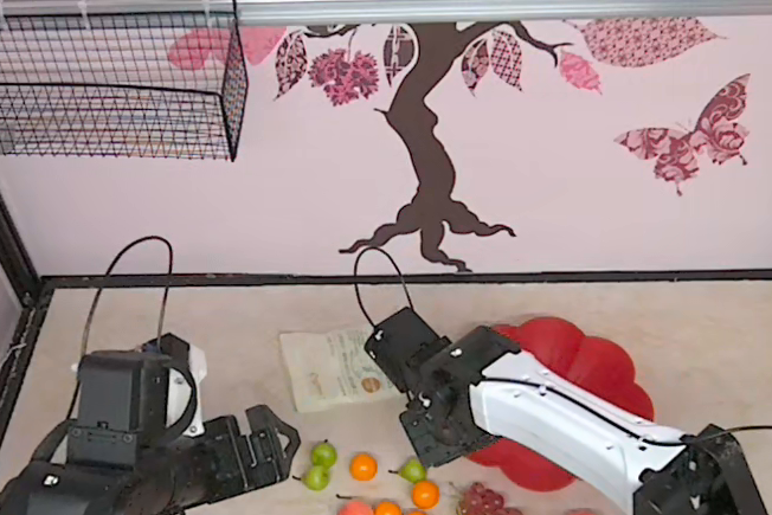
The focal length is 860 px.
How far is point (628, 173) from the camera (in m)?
1.164
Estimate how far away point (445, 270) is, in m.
1.261
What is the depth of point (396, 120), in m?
1.091
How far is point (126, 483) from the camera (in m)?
0.559
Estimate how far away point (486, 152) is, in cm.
113.8
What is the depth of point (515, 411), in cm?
69.1
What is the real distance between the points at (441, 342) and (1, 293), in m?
0.732
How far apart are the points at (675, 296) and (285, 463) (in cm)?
72.3
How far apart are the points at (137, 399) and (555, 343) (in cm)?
62.4
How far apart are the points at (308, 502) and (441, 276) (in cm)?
41.3
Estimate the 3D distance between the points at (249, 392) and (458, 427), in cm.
38.9
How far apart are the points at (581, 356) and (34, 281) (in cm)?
78.4
